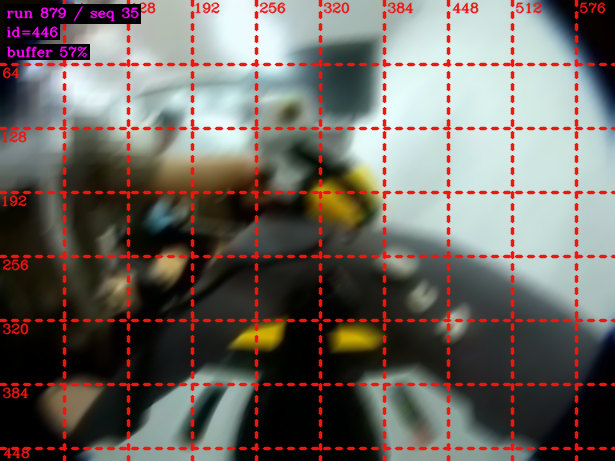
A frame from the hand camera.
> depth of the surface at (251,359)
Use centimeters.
6.9 cm
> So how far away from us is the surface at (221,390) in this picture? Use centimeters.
5.1 cm
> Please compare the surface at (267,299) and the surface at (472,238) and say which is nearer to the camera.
the surface at (267,299)
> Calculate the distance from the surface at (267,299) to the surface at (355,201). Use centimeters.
12.1 cm
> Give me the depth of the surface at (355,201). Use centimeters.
18.3 cm
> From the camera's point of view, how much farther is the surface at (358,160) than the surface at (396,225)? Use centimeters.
71.4 cm
